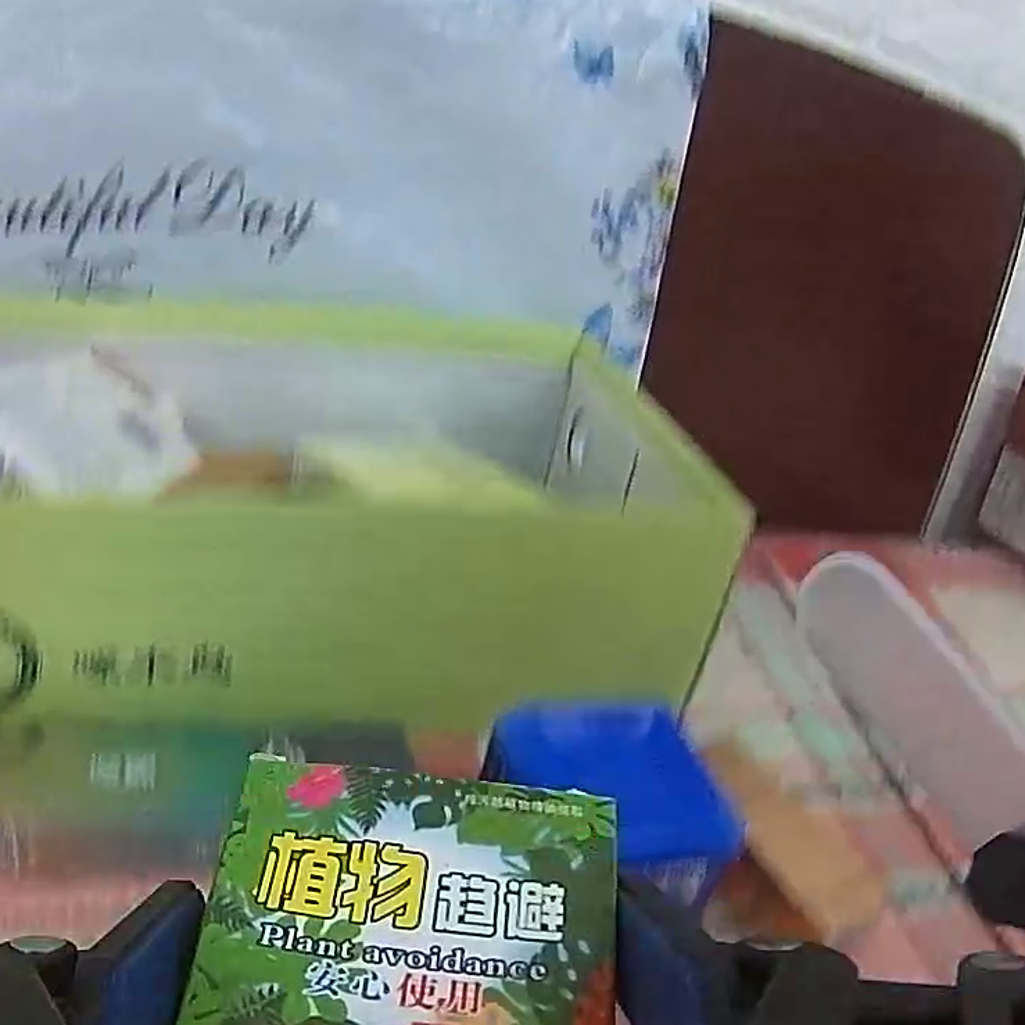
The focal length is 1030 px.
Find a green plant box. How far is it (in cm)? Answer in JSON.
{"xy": [404, 971], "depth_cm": 12.3}
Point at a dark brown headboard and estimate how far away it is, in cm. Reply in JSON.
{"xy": [835, 261], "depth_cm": 42.4}
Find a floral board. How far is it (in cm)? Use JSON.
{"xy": [88, 167], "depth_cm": 33.7}
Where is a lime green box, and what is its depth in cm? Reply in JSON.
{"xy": [268, 569], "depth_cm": 27.3}
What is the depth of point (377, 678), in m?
0.305
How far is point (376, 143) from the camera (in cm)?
35.6
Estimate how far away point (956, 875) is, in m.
0.314
